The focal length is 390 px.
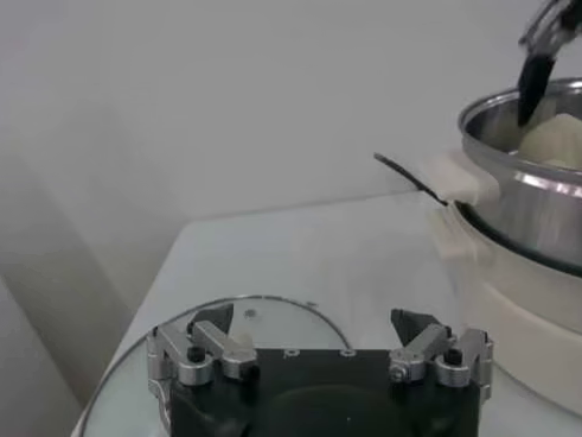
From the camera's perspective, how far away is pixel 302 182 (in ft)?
2.393

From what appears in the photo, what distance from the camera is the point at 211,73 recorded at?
642mm

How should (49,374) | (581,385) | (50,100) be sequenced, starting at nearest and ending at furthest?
(581,385) → (50,100) → (49,374)

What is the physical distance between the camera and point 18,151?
723 millimetres

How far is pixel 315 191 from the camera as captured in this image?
0.738 meters

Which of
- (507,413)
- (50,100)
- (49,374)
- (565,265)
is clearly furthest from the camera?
(49,374)

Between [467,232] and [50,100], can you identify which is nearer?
[467,232]

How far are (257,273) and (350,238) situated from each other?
16.1 cm

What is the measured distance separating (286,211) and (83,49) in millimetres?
437

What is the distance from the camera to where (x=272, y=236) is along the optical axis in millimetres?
677

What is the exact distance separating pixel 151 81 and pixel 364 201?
42.7 centimetres

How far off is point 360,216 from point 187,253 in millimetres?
307

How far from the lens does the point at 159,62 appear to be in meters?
0.638

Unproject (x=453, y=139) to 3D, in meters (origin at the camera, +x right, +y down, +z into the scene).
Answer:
(0.282, -0.137, 0.674)

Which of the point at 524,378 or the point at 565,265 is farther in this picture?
the point at 524,378

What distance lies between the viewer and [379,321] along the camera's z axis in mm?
465

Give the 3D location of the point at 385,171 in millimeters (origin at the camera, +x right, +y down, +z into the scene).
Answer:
(173, -85, 712)

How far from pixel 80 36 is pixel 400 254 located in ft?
2.001

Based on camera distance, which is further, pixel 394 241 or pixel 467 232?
pixel 394 241

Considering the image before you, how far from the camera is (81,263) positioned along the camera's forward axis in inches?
33.08

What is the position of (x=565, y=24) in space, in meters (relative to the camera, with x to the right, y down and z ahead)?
(0.199, -0.140, 0.279)

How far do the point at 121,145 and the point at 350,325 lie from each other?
52.1cm

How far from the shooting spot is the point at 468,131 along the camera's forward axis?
370 millimetres
